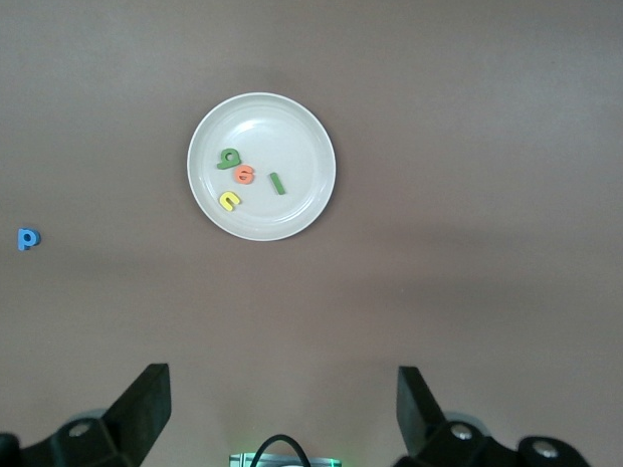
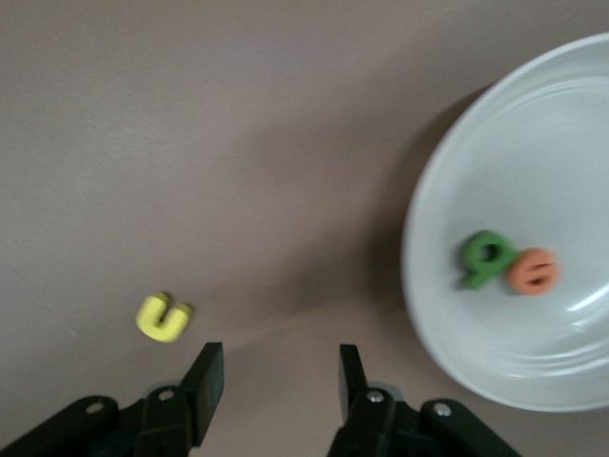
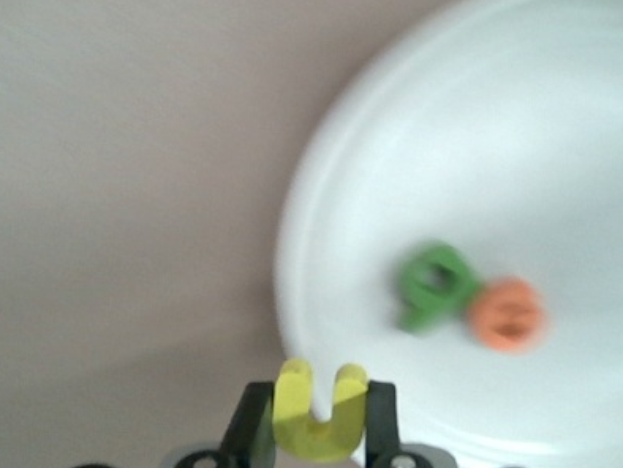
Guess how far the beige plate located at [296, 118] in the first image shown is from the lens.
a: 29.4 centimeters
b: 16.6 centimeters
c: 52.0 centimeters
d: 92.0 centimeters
c

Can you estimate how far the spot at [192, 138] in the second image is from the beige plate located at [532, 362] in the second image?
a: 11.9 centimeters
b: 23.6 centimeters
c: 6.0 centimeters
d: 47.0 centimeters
b

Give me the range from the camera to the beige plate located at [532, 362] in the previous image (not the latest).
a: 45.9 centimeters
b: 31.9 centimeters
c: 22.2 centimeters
c

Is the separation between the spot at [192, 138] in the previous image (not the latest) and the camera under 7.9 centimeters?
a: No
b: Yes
a

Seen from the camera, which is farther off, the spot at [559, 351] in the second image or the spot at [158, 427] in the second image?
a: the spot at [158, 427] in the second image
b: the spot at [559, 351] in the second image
b

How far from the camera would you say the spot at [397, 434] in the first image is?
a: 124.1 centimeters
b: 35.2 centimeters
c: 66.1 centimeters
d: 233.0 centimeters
c

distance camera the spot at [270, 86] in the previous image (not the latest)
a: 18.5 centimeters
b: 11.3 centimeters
a

